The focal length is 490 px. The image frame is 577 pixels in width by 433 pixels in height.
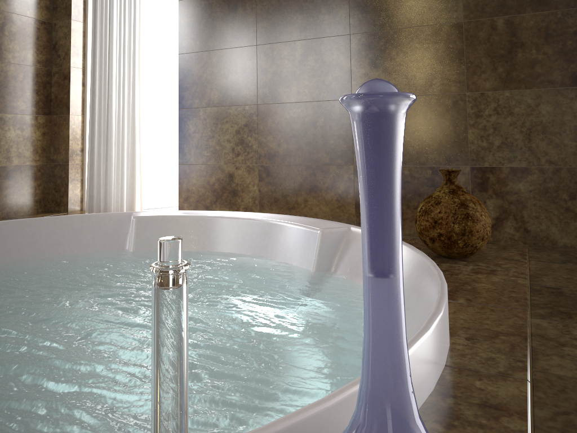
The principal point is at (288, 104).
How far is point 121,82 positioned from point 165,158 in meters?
0.90

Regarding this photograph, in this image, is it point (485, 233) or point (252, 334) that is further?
point (485, 233)

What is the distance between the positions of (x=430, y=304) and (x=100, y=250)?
4.74 feet

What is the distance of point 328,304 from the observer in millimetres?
1236

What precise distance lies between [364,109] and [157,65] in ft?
12.7

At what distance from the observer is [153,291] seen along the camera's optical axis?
0.33 m

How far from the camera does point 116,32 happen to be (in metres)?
3.39

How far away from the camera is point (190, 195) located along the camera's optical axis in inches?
121

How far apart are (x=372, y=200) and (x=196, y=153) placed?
2829 mm

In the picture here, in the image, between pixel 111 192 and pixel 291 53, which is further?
pixel 111 192

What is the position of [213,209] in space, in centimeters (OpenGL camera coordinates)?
(-46, -64, -299)

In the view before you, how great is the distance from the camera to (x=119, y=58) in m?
3.34

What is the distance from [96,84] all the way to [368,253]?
11.2 feet

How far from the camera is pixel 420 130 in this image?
2.47 m

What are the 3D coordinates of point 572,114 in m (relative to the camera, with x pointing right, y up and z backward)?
(1.27, -0.04, -2.18)

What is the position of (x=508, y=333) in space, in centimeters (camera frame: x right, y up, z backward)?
(42, -43, -92)

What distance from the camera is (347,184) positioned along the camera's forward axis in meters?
2.63

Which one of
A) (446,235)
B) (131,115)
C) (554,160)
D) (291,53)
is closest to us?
(446,235)

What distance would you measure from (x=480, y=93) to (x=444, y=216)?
109cm

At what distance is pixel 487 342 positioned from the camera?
882 mm

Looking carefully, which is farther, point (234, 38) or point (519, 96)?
point (234, 38)

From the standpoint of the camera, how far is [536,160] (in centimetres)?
224

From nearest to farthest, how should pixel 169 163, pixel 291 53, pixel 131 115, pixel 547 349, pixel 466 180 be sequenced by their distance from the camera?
pixel 547 349 < pixel 466 180 < pixel 291 53 < pixel 131 115 < pixel 169 163
